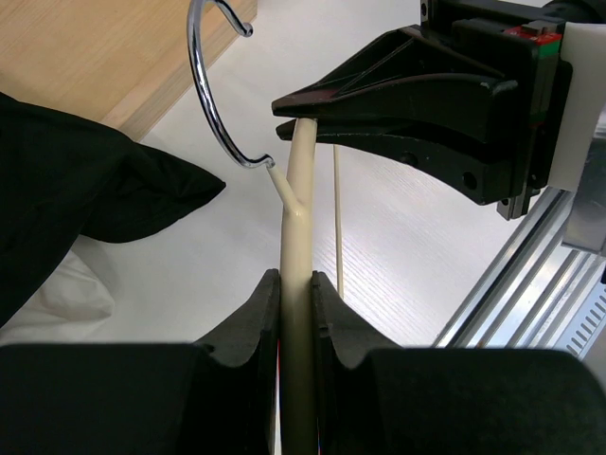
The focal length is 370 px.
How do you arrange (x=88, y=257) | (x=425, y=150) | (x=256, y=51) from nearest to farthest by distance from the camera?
(x=425, y=150) → (x=88, y=257) → (x=256, y=51)

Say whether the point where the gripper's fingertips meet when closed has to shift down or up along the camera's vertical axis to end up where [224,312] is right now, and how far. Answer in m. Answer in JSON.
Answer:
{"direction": "down", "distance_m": 0.067}

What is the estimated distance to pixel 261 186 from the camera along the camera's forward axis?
41.2 cm

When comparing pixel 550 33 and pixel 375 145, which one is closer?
pixel 550 33

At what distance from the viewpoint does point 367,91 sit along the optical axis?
0.543 ft

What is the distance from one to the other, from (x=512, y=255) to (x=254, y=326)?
0.444m

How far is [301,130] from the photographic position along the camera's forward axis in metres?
0.182

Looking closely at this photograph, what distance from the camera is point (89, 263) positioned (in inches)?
14.90

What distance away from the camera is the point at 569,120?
0.129 metres

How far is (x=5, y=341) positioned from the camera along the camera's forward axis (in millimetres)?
267

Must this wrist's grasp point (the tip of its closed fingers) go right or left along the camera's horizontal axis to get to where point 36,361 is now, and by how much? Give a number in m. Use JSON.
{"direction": "left", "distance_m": 0.022}

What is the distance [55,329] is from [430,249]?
1.250ft

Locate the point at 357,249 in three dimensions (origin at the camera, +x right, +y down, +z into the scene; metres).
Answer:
(0.060, 0.021, 0.420)

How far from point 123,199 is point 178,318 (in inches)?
5.21

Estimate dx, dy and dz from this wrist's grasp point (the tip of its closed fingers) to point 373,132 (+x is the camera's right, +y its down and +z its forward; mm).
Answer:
(35, -67, 28)

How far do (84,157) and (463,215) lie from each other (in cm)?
39.8

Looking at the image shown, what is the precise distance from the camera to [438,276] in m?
0.430

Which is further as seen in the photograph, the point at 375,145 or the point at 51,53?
the point at 51,53

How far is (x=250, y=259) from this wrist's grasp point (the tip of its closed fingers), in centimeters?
25.9

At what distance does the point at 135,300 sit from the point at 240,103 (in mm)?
242

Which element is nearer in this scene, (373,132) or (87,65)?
(373,132)

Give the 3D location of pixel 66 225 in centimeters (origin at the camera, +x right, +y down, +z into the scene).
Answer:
(-17.3, -0.4, 26.7)

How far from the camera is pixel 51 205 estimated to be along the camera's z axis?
0.263m

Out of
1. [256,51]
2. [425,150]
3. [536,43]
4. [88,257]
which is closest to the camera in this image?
[536,43]

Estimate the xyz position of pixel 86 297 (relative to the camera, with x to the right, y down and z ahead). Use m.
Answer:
(-0.197, 0.060, 0.331)

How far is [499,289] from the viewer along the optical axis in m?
0.436

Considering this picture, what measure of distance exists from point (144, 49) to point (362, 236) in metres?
0.319
